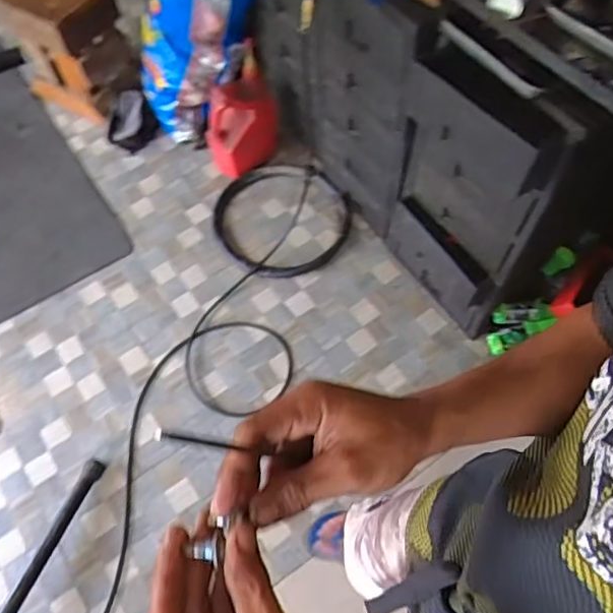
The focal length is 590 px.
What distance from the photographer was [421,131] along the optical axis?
121.2cm

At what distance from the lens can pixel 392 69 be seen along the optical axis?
4.250ft

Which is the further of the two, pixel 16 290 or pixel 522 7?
pixel 16 290

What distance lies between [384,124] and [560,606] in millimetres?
1218

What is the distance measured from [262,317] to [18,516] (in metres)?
0.767

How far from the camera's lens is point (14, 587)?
136.9 centimetres

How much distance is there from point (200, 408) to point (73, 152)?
1.062 meters

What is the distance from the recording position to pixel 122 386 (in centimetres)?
160.3

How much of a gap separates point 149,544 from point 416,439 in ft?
4.002

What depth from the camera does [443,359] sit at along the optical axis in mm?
1555

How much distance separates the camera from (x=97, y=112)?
6.628 feet

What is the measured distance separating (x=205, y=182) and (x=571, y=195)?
1.085m

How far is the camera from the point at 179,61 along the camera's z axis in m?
1.803

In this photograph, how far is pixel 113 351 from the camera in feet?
5.401

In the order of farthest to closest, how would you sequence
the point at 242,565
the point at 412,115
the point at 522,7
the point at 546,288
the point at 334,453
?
1. the point at 546,288
2. the point at 412,115
3. the point at 522,7
4. the point at 334,453
5. the point at 242,565

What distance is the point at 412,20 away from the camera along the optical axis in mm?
1181

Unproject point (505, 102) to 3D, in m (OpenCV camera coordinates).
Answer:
(0.332, -0.340, 0.978)

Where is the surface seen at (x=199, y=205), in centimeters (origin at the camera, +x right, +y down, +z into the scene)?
(-33.7, -31.8, 187.7)

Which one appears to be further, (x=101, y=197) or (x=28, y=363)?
(x=101, y=197)

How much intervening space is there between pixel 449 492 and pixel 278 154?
1.440 metres

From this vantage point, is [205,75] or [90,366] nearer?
[90,366]

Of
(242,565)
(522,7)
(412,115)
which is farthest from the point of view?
(412,115)

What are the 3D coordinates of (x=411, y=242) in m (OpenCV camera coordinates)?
(0.266, -0.163, 1.502)
